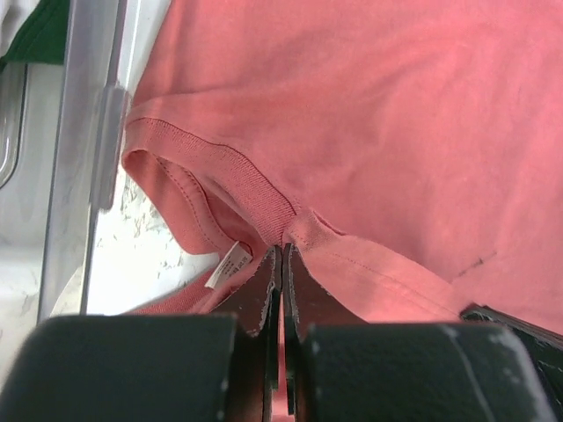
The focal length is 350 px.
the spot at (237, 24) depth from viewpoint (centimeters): 18.3
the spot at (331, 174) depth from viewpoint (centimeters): 21.1
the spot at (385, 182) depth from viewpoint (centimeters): 22.4
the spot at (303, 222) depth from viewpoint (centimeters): 17.9
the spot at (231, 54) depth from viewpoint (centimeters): 18.4
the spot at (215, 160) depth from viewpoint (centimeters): 18.1
